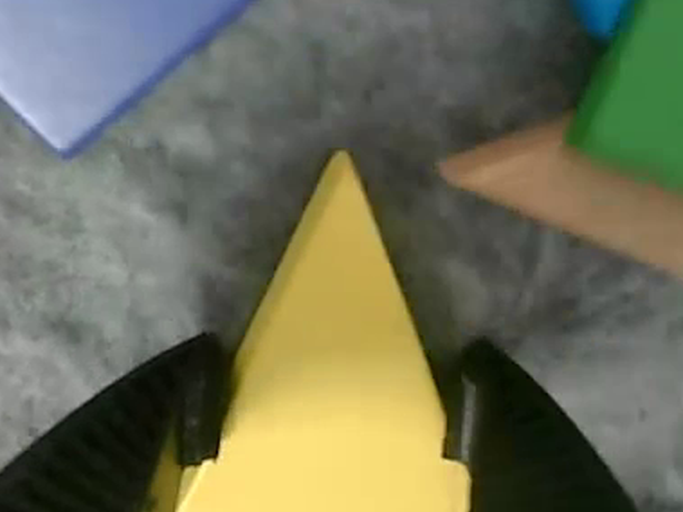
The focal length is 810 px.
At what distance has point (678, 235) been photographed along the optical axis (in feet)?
0.332

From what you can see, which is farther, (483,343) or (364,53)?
(483,343)

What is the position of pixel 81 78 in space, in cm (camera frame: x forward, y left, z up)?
(9.0, 2.9, 2.0)

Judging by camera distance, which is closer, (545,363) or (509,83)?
(509,83)

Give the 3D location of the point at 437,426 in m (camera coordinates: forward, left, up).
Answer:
(0.118, -0.014, -0.024)

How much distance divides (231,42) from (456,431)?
0.061 meters

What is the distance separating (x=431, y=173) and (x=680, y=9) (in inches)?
1.40

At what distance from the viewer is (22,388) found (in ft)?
0.402

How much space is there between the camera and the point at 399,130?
104mm

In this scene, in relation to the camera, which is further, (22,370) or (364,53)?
(22,370)

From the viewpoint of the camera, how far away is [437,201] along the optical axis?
10.9cm

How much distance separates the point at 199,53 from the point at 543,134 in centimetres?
4.3

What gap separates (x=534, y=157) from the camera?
0.316 ft

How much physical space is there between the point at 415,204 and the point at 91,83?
4.4 centimetres

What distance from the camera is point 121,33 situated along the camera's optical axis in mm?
88

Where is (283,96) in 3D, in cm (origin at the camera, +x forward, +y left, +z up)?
(10.1, 0.7, 2.0)

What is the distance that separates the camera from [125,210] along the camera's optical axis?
0.355 ft

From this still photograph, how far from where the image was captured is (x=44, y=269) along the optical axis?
0.369 feet

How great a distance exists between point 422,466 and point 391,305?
0.091 ft

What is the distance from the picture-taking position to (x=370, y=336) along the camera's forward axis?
11.1cm

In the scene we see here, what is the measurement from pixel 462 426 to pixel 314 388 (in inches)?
0.82
